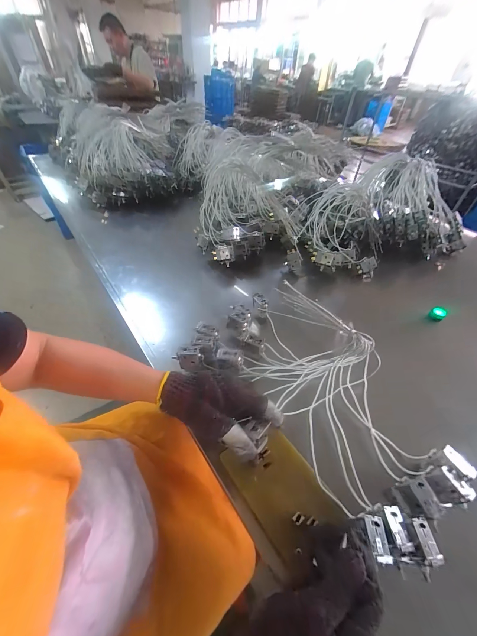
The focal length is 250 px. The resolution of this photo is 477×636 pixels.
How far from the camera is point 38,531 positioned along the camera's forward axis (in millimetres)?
199

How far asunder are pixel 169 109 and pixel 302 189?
3.159 feet

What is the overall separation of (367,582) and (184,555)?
314 mm

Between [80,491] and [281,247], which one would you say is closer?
[80,491]

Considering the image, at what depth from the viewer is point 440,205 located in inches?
30.10

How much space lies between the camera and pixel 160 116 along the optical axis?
51.89 inches

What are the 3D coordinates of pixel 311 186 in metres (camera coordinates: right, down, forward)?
(0.267, -0.480, 0.912)

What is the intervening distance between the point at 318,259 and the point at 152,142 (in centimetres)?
95.6

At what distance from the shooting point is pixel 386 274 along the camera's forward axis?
2.821ft

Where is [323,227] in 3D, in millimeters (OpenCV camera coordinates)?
(280, -297, 821)

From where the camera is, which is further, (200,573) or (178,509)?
(178,509)

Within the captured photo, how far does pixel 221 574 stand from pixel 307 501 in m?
0.249

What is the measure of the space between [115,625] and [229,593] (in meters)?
0.221

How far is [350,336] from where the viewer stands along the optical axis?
0.493 metres

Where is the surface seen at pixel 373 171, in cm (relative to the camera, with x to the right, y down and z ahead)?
(46.4, -50.5, 85.9)

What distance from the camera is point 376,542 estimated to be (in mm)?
267

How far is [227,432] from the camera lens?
287 mm

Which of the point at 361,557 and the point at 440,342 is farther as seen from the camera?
the point at 440,342

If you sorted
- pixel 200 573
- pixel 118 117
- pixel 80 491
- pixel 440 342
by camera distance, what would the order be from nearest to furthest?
pixel 80 491 < pixel 200 573 < pixel 440 342 < pixel 118 117

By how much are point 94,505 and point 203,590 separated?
0.265 m

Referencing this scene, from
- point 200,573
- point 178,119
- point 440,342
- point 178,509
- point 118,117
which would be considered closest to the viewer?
point 200,573

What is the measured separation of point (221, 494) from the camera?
549 mm

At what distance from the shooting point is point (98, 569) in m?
0.262
